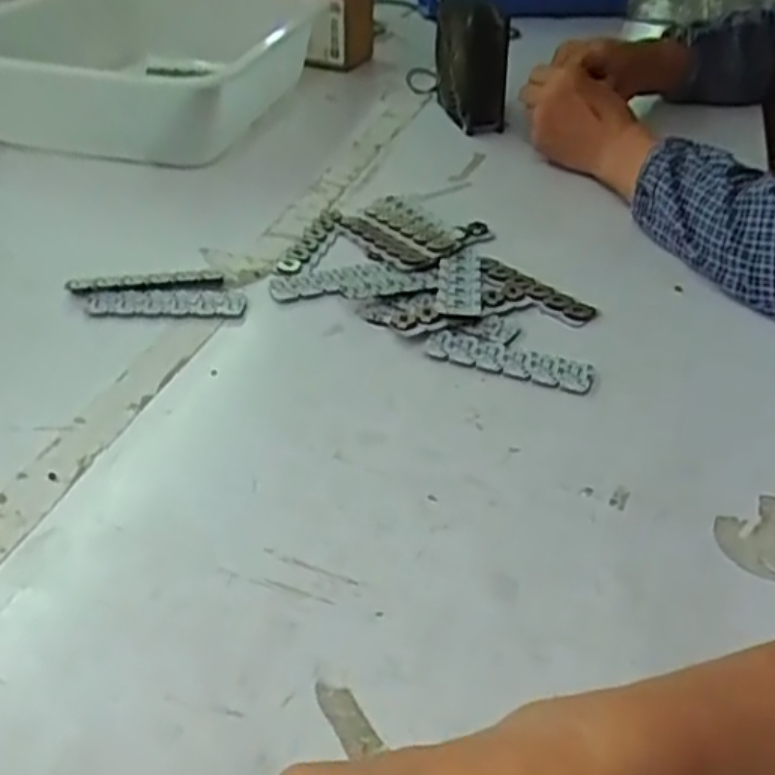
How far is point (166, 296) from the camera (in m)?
0.599
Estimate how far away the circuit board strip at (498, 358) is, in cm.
55.3
